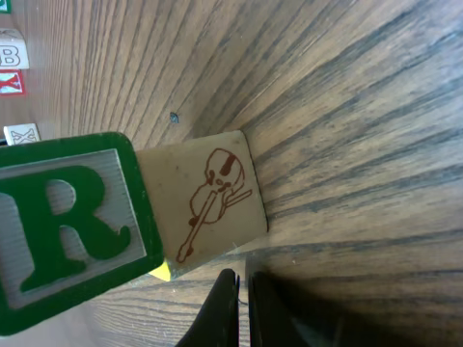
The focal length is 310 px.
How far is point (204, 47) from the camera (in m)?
0.09
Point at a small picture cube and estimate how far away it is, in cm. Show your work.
Location: (3, 44)
Edge pixels: (2, 28), (4, 69)
Span in pixels = √((4 - 2)² + (69 - 28)²) = 41 px
Actual span ≈ 3.6 cm
Distance = focal length × actual span / span in pixels = 310 × 3.6 / 41 = 27.2 cm
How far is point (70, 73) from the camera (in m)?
0.20
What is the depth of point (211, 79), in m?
0.09
